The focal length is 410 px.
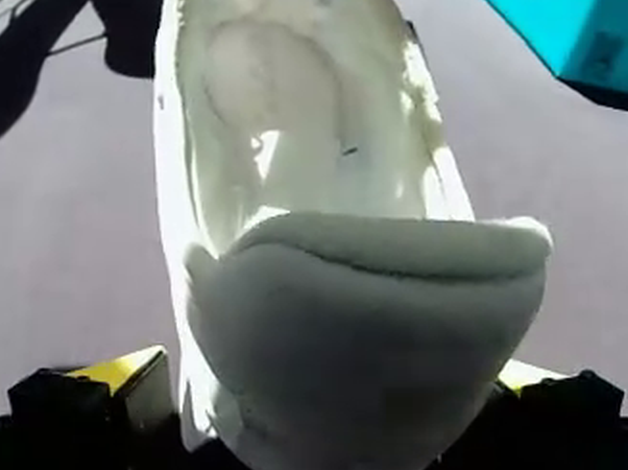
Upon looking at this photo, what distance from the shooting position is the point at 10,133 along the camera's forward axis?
0.211 meters

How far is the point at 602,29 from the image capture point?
0.253 metres

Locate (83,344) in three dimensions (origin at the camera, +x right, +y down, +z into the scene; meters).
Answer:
(-0.096, 0.047, 0.145)

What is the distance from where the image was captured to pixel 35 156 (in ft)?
0.659

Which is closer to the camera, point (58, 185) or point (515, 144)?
point (58, 185)

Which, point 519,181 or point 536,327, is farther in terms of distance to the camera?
point 519,181

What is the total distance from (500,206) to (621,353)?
0.108 meters

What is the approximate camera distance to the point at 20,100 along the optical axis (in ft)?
0.756

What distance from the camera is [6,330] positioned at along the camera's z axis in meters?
0.141

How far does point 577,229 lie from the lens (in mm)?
204

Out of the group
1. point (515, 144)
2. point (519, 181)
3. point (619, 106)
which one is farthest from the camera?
point (619, 106)

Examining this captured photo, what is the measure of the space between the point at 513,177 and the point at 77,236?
243 mm

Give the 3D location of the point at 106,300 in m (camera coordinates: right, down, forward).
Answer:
(-0.090, 0.029, 0.158)

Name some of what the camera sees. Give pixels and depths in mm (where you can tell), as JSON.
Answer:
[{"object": "table", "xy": [2, 236], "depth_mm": 168}, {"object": "white shoe", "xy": [290, 179]}]

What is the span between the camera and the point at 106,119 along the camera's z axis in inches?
8.76

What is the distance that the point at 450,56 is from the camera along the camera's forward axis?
29.9 cm

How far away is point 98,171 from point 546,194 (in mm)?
261

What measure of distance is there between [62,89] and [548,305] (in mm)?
337
